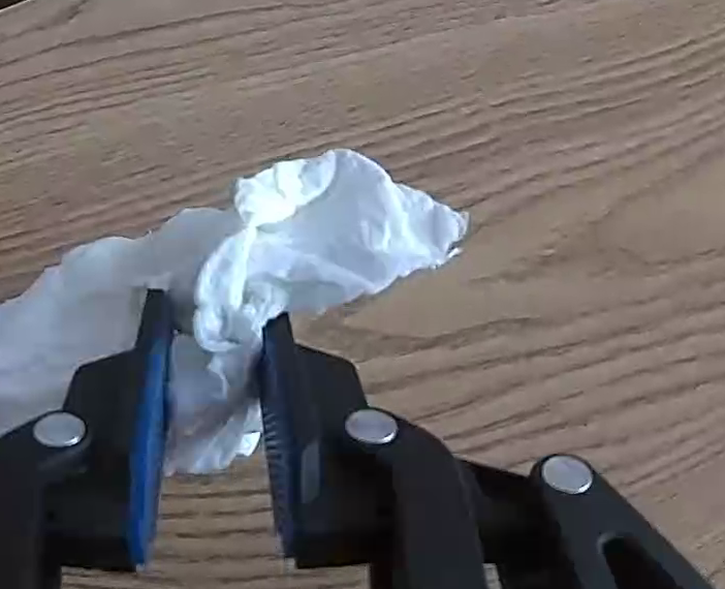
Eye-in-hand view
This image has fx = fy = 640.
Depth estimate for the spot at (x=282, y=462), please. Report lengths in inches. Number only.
3.3
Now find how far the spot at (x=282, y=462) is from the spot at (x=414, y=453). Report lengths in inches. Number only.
0.7
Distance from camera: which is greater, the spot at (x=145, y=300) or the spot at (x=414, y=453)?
spot at (x=145, y=300)
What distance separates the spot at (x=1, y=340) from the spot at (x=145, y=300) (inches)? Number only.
1.5
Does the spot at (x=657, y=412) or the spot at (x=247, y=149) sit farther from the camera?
spot at (x=247, y=149)
